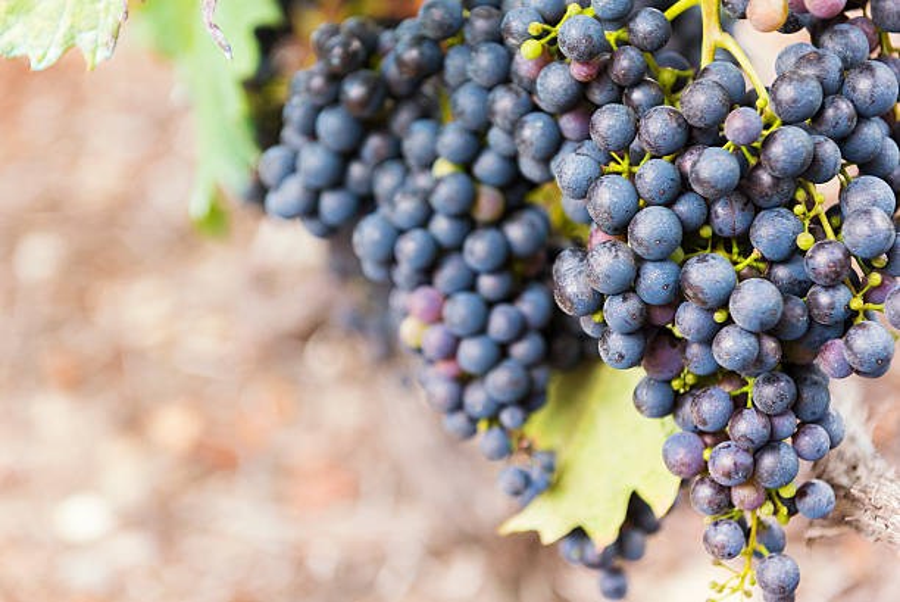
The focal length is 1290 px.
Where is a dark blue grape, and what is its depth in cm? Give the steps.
Pixel: (575, 283)
Opposite edges: (565, 250), (584, 314)
Span in the image = √((584 - 565)² + (314 - 250)²) = 67 px
Actual span ≈ 1.5 cm
Depth = focal length · actual span / span in the image = 1290 · 1.5 / 67 = 28.9 cm
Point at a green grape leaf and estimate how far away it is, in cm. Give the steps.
Pixel: (596, 457)
Opposite edges: (580, 526), (615, 370)
Span in the image = √((615 - 580)² + (526 - 370)²) = 160 px
Actual span ≈ 4.5 cm
Depth = focal length · actual span / span in the image = 1290 · 4.5 / 160 = 36.3 cm
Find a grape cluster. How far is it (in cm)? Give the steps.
Pixel: (331, 133)
Opposite edges: (308, 230), (359, 19)
Span in the image = √((359 - 308)² + (230 - 19)²) = 217 px
Actual span ≈ 6.2 cm
Depth = focal length · actual span / span in the image = 1290 · 6.2 / 217 = 36.9 cm
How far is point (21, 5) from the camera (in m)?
0.34
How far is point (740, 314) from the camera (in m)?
0.28
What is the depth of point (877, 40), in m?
0.30
